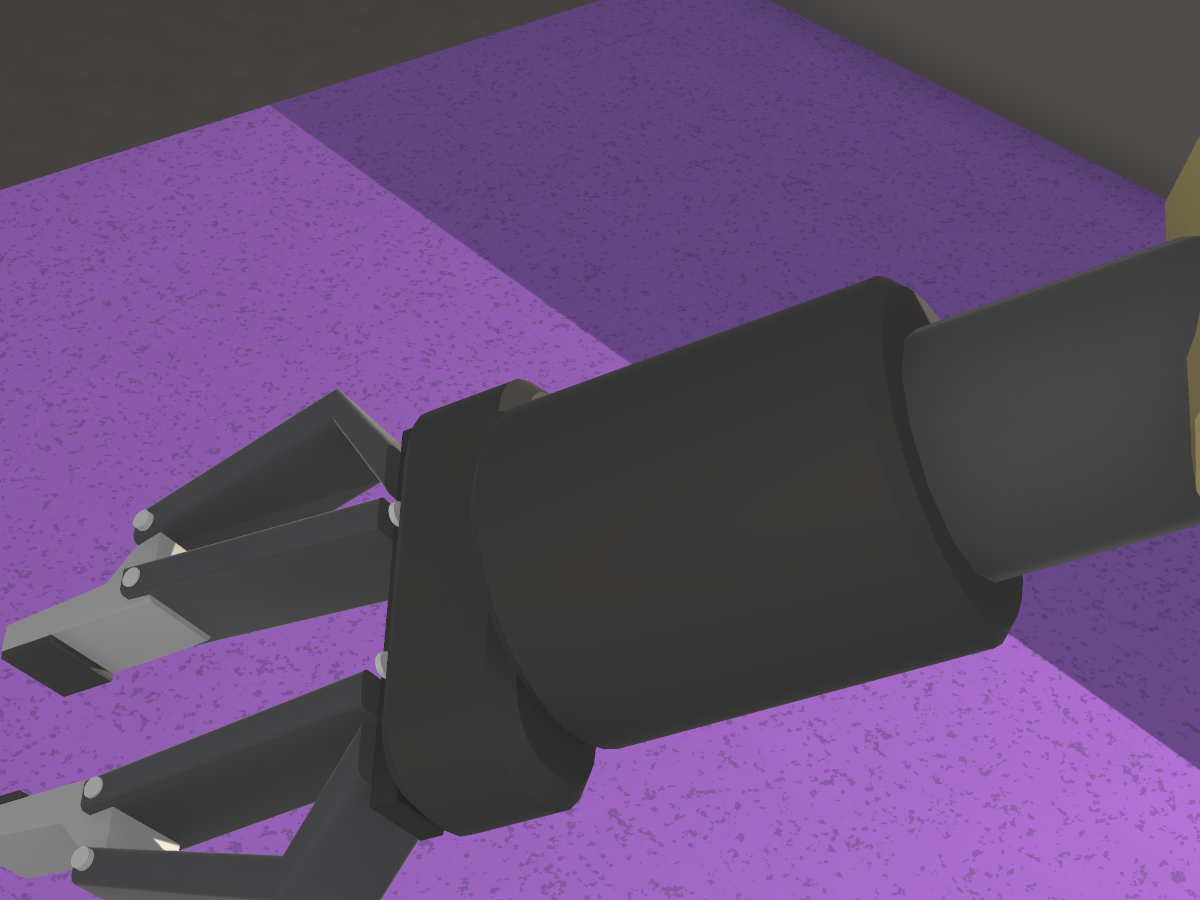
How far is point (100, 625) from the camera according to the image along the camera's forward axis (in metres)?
0.42

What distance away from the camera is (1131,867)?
0.82 meters

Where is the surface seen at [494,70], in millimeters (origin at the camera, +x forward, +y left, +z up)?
(1408, 76, 275)

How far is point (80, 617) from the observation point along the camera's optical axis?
42.3cm

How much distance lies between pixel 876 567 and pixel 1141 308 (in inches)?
2.28

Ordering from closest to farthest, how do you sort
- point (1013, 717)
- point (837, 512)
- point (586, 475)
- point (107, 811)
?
point (837, 512)
point (586, 475)
point (107, 811)
point (1013, 717)

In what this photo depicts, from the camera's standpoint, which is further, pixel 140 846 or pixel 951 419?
pixel 140 846

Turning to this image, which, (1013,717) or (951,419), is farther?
(1013,717)

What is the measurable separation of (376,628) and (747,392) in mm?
631

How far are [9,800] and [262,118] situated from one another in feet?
3.25

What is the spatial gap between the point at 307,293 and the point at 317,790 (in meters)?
0.81

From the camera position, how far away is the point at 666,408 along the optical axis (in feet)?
1.08

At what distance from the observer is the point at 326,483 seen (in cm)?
42.5

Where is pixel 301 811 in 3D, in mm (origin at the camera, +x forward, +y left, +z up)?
(838, 129, -156)

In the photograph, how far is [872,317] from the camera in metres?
0.32

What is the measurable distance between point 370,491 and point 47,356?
22.8 centimetres

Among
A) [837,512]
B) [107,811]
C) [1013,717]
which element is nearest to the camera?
[837,512]

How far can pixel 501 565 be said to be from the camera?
336 mm

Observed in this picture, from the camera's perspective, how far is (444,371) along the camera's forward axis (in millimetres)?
1104

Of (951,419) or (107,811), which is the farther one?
(107,811)

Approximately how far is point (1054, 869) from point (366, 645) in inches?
12.98

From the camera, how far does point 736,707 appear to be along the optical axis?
342 millimetres

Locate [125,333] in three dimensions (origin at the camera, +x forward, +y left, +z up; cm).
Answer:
(112.7, 27.5, 6.7)
